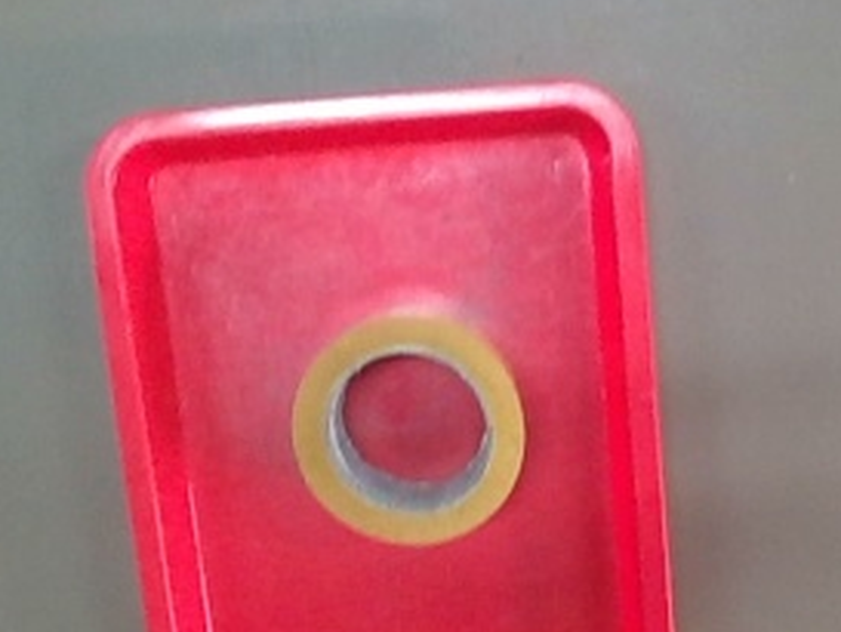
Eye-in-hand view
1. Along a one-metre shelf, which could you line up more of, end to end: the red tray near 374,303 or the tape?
The tape.
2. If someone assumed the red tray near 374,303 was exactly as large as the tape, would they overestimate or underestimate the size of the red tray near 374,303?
Underestimate.
